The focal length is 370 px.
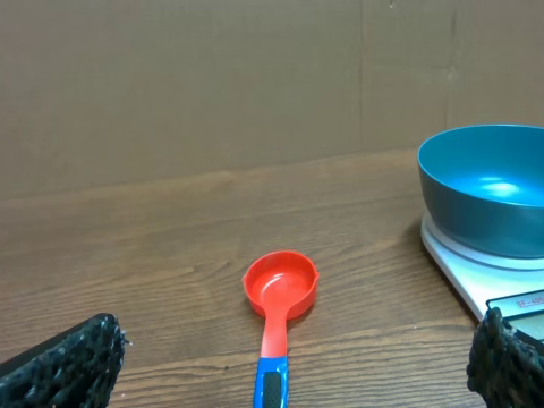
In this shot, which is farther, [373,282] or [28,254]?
[28,254]

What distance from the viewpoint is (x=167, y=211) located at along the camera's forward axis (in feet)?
1.74

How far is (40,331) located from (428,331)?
1.135 feet

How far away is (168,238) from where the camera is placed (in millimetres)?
465

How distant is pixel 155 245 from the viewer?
0.46m

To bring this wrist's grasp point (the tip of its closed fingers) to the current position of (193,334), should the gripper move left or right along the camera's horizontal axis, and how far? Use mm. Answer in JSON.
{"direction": "left", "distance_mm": 74}

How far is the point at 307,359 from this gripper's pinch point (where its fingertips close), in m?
0.21

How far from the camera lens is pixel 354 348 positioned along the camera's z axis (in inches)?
11.21

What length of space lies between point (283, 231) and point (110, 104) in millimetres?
342

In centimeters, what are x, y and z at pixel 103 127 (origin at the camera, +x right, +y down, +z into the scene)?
(-25.8, -11.8, 58.9)

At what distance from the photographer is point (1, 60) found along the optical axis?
21.30 inches

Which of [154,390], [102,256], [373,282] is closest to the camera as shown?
[154,390]

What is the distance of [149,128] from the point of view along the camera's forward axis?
59.2cm

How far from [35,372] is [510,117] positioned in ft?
2.36

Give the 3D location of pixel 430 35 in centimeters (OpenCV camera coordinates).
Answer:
(24.1, -25.7, 54.0)

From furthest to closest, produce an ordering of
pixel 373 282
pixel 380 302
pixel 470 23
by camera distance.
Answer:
pixel 470 23
pixel 373 282
pixel 380 302

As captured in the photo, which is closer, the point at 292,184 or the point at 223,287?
the point at 223,287

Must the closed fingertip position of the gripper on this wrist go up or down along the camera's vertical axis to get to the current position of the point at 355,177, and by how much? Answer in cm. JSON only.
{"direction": "up", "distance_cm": 7.3}

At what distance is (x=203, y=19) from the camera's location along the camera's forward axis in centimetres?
52.5

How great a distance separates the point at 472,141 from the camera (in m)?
0.38

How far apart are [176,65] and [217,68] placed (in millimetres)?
59

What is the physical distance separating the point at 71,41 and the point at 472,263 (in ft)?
1.90

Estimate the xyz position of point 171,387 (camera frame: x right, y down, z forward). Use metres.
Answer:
(-0.075, 0.137, 0.282)

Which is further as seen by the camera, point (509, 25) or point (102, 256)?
point (509, 25)

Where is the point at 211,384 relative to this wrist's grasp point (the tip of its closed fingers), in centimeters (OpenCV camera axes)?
(-5.2, 10.1, 18.3)

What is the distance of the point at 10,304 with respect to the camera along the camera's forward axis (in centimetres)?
39.6

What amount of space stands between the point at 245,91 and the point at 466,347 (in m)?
0.46
